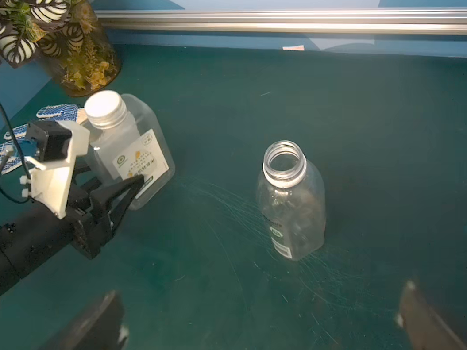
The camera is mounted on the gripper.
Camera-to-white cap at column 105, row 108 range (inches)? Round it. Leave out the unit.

13

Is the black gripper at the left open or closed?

Closed around a bottle

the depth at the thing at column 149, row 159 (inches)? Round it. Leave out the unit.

16

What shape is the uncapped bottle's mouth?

The uncapped bottle's mouth is round.

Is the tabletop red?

No, the tabletop is dark green.

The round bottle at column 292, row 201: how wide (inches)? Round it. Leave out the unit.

3

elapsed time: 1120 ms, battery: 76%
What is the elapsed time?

The elapsed time is 1120 ms.

